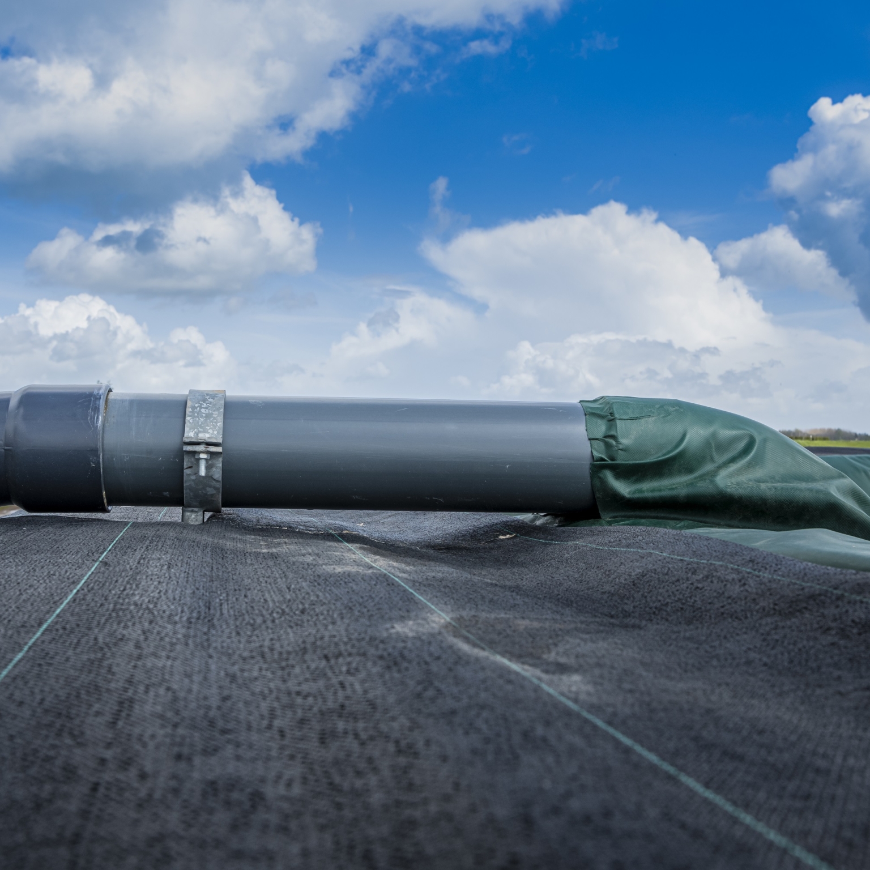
Pick the nearer of point (802,652) and the grey pipe collar ring seen at (204,454).
=> The nearer to the camera, of point (802,652) and the grey pipe collar ring seen at (204,454), is point (802,652).
How far into the scene is point (199,469), counting from the camera (metres)?
=> In this image, the depth of point (199,469) is roughly 1.43 m.
How far is point (518,429) from me, looking through this camera (metres)?
=> Along the camera's viewing axis, point (518,429) is 1.47 m out.
How far apart, point to point, are the grey pipe collar ring seen at (204,454) and point (75,413) (metres)?
=> The Euclidean distance from the grey pipe collar ring seen at (204,454) to point (75,413) measures 0.18 m.
How far into the scene is point (75,413), counting from the camera (metres)?
=> Point (75,413) has a depth from the camera of 1.41 m.
